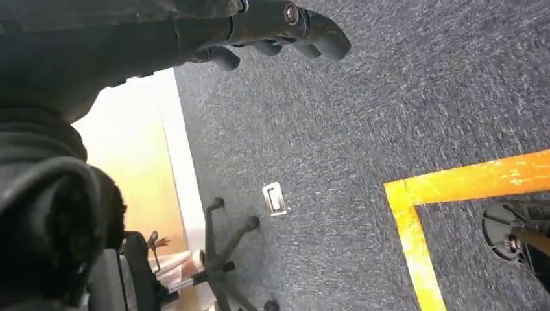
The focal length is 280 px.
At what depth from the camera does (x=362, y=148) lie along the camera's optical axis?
17.29 inches

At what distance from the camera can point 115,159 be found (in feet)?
2.707

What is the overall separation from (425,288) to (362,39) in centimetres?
37.3

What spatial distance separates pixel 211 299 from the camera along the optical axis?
2.561ft

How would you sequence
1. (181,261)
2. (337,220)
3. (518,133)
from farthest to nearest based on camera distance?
(181,261), (337,220), (518,133)

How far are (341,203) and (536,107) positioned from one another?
0.937ft

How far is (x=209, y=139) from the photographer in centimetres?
78.0

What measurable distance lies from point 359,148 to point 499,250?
216 mm

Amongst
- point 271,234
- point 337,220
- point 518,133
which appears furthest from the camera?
point 271,234

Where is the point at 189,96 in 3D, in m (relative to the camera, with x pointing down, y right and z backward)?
(-0.179, -0.271, -0.834)

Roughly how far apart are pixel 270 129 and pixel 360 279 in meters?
0.333

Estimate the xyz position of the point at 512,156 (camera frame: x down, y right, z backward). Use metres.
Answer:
(0.000, 0.259, -0.305)

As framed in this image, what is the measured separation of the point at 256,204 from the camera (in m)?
0.661

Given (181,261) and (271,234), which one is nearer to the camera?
(271,234)

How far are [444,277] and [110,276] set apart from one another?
0.622 metres

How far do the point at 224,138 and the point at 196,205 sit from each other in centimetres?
28.1

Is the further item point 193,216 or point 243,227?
point 193,216

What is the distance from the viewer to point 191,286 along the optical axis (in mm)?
731

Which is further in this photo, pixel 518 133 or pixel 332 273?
pixel 332 273

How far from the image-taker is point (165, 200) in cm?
89.5

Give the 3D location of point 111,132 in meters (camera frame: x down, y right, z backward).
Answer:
(-0.071, -0.505, -0.830)

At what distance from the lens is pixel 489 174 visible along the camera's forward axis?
323 millimetres

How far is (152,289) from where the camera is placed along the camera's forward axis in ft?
2.143
